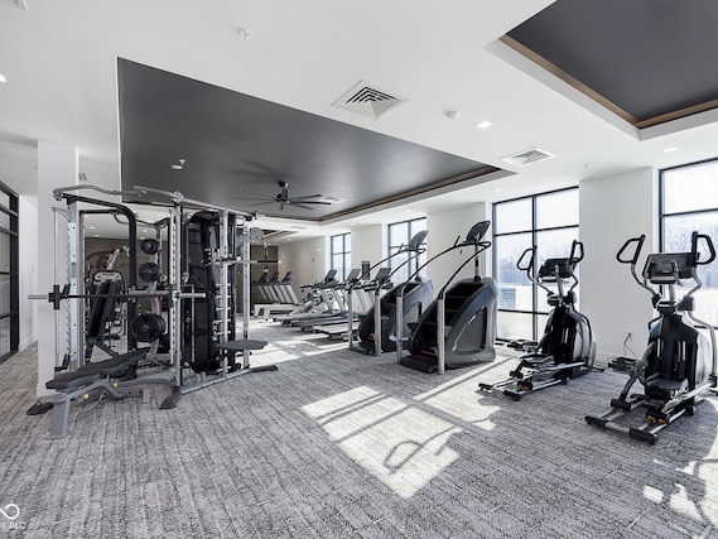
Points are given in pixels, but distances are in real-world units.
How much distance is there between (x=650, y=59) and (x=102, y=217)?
451 inches

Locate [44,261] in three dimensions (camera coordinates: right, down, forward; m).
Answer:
(-3.37, -0.08, 4.15)

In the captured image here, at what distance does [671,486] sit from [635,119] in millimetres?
3711

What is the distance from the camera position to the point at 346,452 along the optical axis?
9.08 feet

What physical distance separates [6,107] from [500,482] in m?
5.01

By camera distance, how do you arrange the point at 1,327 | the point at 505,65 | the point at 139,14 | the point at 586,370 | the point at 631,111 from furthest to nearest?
1. the point at 1,327
2. the point at 586,370
3. the point at 631,111
4. the point at 505,65
5. the point at 139,14

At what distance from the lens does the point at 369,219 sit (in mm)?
10363

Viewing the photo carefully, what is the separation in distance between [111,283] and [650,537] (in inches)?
240

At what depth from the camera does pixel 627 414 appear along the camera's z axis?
3357 mm

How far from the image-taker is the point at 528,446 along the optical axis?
9.23ft

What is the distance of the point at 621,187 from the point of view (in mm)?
5482

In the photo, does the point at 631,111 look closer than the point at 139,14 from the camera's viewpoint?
No

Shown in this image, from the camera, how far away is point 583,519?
1.96 m

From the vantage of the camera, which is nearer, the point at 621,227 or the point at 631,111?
the point at 631,111

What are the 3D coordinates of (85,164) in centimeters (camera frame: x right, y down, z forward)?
(-365, -140, 514)

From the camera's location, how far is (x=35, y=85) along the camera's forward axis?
3057 millimetres

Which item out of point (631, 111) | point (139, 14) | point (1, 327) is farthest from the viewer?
point (1, 327)

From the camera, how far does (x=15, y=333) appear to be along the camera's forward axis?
21.8 ft

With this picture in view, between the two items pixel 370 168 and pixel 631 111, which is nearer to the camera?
pixel 631 111

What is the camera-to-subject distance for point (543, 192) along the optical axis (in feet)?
22.8

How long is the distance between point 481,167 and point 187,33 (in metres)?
4.93

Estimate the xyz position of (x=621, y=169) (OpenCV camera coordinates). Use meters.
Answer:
(3.81, -1.45, 5.31)

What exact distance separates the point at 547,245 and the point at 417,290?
106 inches
